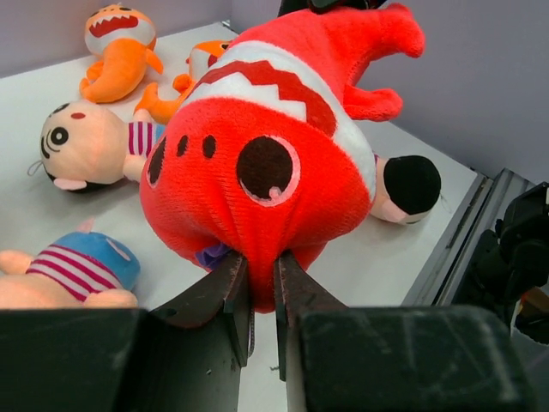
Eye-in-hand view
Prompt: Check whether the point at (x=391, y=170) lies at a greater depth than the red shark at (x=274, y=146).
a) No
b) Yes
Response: b

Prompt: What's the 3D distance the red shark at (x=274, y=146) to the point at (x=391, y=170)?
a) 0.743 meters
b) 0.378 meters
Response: b

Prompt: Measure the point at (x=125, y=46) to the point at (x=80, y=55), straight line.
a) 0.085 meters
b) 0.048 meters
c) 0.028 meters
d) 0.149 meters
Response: d

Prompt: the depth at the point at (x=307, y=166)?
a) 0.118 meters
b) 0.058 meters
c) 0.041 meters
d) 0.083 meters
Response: a

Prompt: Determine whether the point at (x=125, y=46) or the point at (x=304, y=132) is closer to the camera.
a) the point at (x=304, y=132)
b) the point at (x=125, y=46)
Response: a

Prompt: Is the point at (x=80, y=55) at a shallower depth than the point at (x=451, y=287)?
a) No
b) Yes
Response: a

